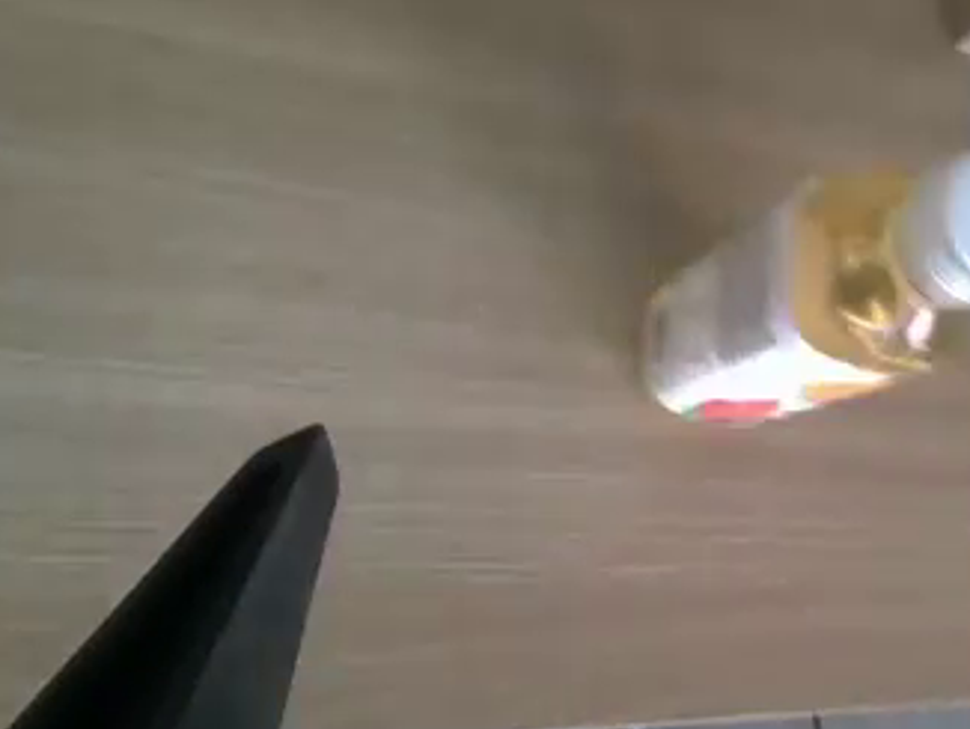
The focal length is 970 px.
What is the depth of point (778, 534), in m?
0.436
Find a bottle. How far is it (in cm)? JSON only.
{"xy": [789, 328], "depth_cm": 31.1}
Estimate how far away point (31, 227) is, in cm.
32.6
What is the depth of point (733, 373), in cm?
35.6
